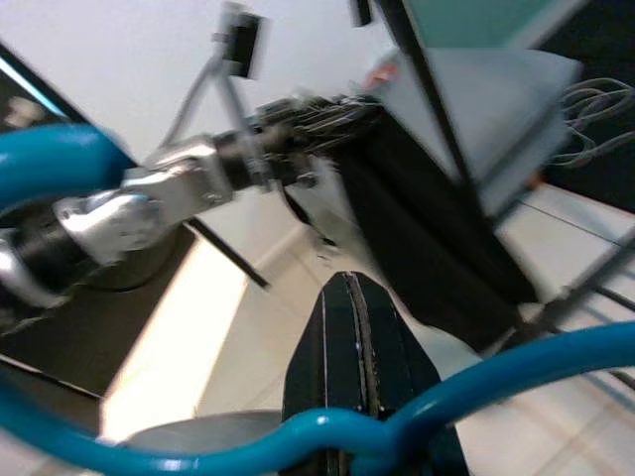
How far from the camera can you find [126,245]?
0.931 ft

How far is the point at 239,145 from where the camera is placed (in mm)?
286

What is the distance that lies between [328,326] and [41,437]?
0.253ft

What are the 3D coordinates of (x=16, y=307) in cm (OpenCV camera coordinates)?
(-20.2, 5.1, 26.6)

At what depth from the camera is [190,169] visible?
284mm

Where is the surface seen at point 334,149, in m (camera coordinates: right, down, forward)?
(0.014, -0.064, 0.308)

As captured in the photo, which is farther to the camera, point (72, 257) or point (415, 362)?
point (72, 257)

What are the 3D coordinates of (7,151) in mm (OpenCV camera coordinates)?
(-121, -31, 155)

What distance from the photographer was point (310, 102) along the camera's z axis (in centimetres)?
29.7

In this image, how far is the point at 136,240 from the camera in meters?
0.29

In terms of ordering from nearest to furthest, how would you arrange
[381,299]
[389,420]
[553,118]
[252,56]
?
[389,420]
[381,299]
[252,56]
[553,118]

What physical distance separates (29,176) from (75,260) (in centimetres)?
13.1

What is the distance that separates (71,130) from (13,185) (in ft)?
0.11

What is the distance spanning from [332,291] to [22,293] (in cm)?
26.1

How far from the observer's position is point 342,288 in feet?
0.32

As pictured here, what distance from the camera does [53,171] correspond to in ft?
0.54

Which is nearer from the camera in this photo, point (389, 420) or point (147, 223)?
point (389, 420)

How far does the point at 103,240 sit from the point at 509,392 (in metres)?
0.28

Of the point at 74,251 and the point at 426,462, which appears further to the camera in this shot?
the point at 74,251

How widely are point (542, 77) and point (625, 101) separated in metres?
0.33

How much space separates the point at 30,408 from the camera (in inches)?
3.91

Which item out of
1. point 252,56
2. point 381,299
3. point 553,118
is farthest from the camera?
point 553,118

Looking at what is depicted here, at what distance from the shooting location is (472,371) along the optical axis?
66 mm
